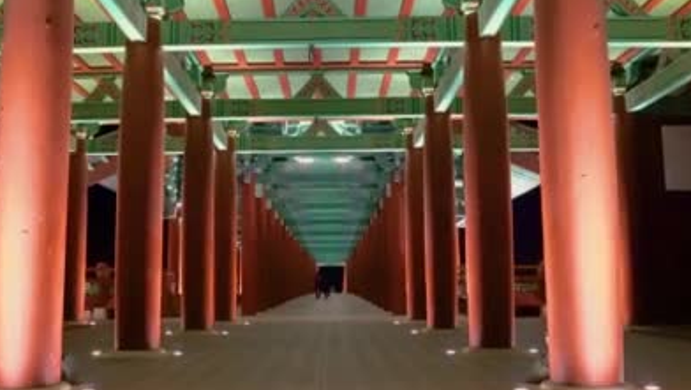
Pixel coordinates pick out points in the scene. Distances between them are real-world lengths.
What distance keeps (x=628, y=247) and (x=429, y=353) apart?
30.0ft

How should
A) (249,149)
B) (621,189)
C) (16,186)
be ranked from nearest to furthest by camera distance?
(16,186) < (621,189) < (249,149)

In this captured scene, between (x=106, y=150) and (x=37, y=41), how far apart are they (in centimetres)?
1575

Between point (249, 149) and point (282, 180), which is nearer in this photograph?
point (249, 149)

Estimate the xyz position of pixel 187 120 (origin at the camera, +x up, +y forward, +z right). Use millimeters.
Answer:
(1928, 16324, -4140)

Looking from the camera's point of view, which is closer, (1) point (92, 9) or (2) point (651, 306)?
(1) point (92, 9)

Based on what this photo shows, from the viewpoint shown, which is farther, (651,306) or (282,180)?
(282,180)

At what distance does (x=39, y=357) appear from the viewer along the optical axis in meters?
6.04

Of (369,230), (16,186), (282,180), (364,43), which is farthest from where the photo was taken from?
(369,230)

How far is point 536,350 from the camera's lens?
10.5 m

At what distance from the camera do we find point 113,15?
10.4 meters

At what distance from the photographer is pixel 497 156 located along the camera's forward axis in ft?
35.8

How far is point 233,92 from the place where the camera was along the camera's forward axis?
18.8 m

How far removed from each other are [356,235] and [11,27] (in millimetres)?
48509

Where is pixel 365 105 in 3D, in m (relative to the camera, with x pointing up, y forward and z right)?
(2.51, 17.84, 0.55)

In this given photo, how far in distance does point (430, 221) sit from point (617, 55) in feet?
22.2

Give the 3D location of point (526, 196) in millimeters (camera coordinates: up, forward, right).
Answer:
(-142, 36349, 10267)

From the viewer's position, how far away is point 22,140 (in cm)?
619

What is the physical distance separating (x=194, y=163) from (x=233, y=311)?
5.81 meters

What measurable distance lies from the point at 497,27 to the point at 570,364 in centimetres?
681

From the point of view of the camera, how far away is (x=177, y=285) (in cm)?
2682

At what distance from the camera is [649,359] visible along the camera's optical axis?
9430 mm

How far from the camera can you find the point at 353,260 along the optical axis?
5879cm
